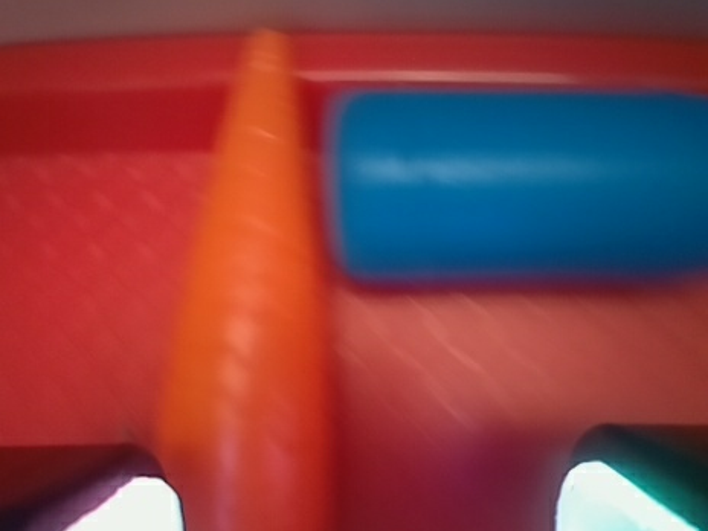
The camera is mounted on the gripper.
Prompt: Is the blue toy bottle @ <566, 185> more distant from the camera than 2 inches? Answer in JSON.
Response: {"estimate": true}

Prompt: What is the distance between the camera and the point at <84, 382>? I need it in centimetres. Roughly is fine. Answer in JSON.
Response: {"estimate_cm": 11}

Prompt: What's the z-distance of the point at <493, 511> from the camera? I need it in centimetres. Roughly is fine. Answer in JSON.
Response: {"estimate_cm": 10}

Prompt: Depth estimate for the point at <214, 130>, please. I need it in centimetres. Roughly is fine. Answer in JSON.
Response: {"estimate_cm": 12}

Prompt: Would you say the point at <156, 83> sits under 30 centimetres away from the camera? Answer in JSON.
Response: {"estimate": true}

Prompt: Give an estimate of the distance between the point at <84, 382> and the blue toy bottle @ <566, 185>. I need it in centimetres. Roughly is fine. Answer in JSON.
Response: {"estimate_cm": 11}

